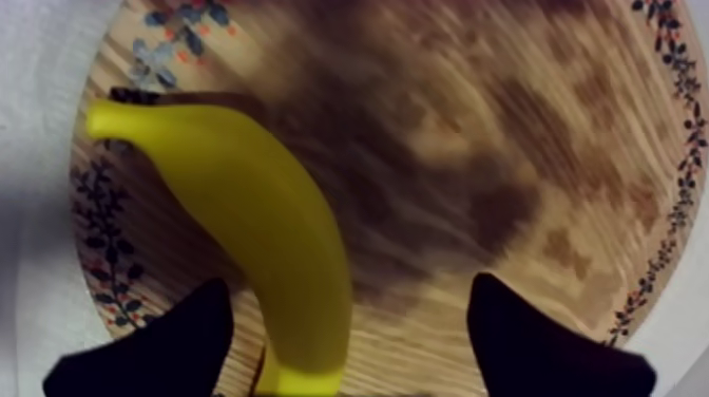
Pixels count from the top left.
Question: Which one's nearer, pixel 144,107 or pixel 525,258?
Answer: pixel 144,107

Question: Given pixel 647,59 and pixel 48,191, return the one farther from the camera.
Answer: pixel 647,59

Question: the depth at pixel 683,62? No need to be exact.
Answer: about 6 inches

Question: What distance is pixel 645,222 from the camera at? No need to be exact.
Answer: about 7 inches

